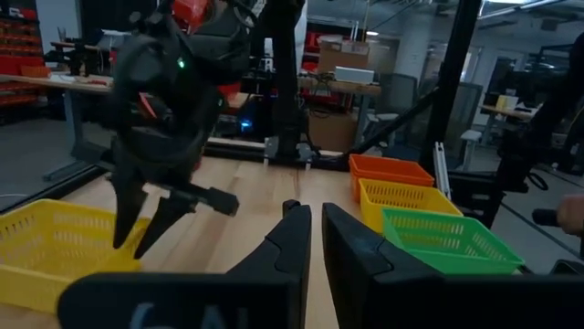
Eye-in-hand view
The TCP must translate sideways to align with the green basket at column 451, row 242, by 239 millimeters to the right.
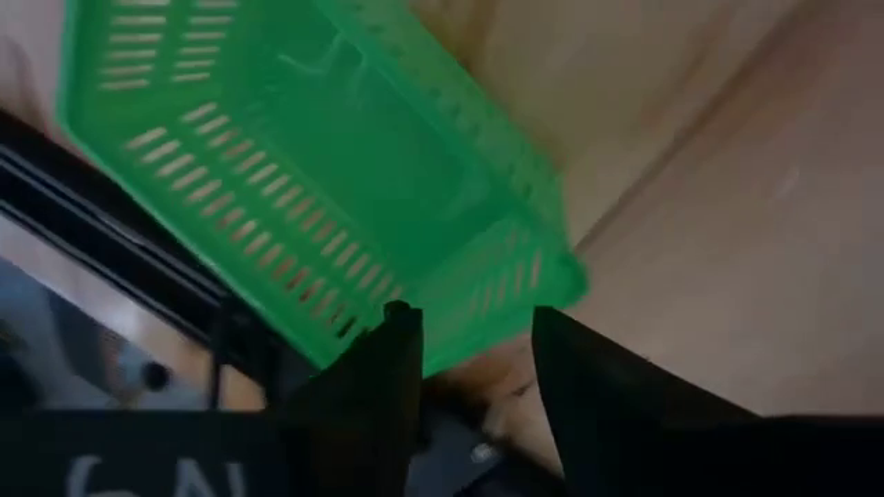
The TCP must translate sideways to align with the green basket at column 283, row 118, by 73 millimeters to the left.
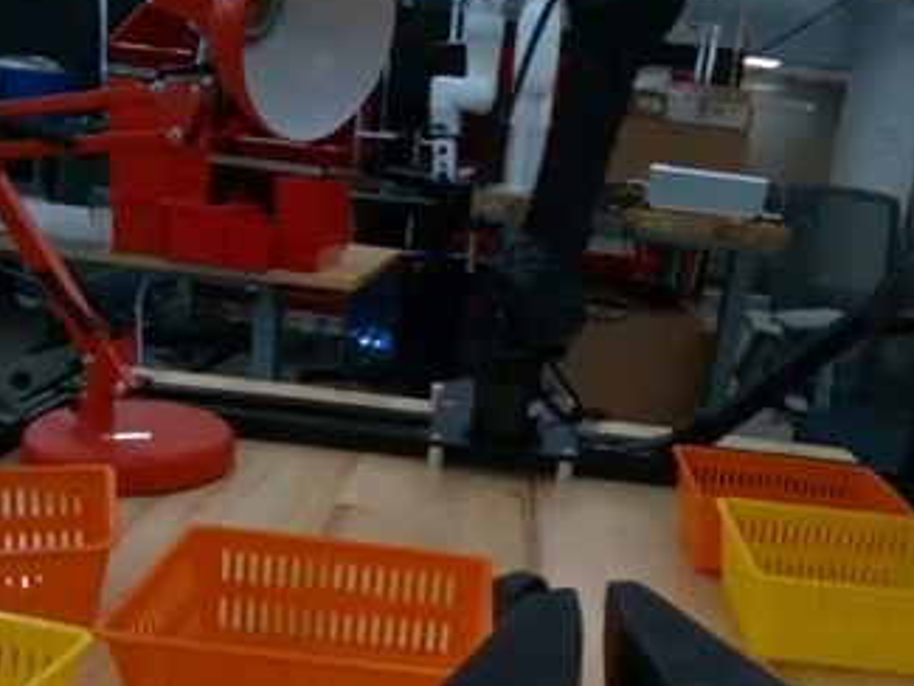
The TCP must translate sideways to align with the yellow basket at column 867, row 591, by 173 millimeters to the right.
